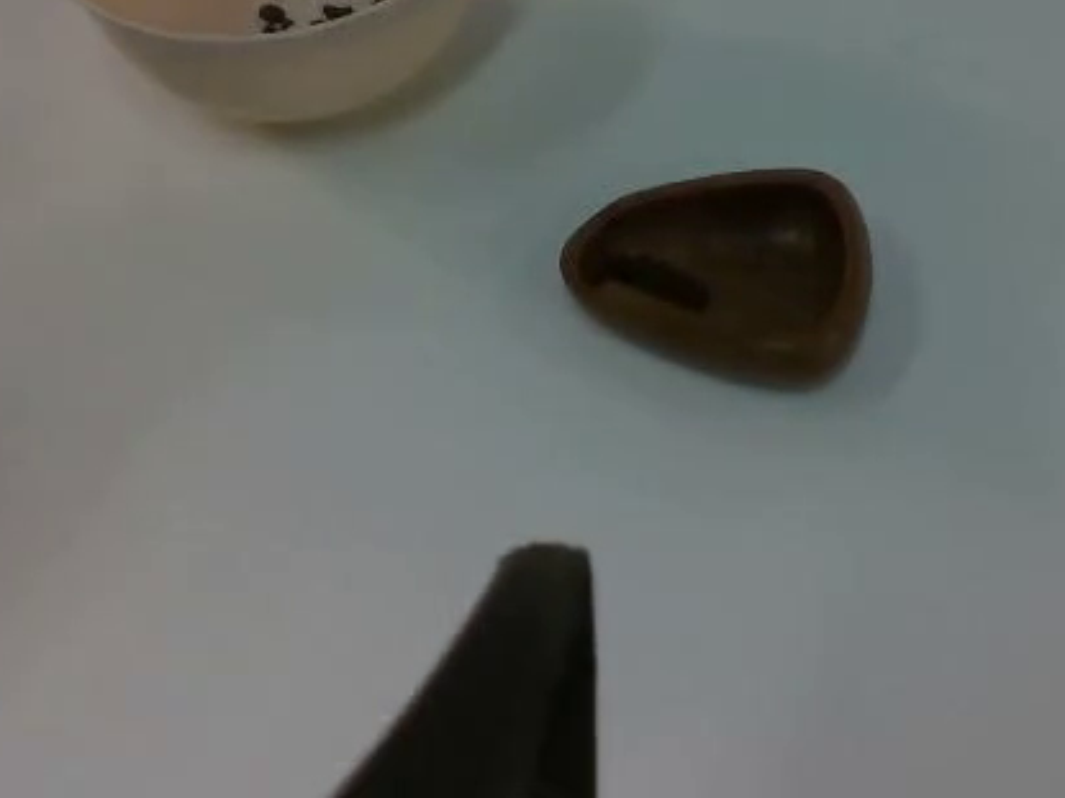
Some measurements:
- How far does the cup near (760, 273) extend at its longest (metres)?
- 0.094 m.
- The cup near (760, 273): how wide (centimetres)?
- 6.4 cm.
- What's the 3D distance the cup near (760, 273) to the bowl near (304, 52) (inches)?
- 6.2 in.
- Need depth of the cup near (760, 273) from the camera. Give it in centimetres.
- 49.3 cm.
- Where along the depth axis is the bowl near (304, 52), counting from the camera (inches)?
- 19.1 in.
